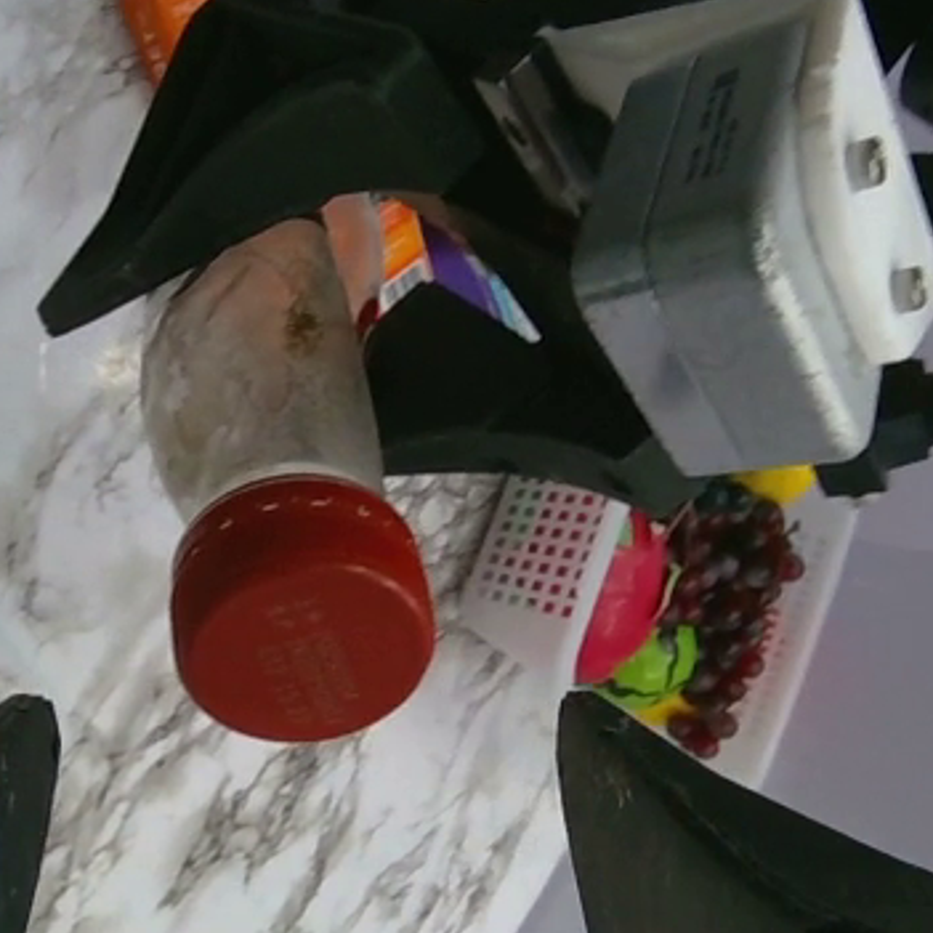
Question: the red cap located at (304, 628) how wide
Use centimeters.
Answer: A grasp on the red cap located at (304, 628) requires a jaw opening of about 3.7 centimeters.

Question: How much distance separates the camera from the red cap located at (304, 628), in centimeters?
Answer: The red cap located at (304, 628) sits 14.9 centimeters from the camera.

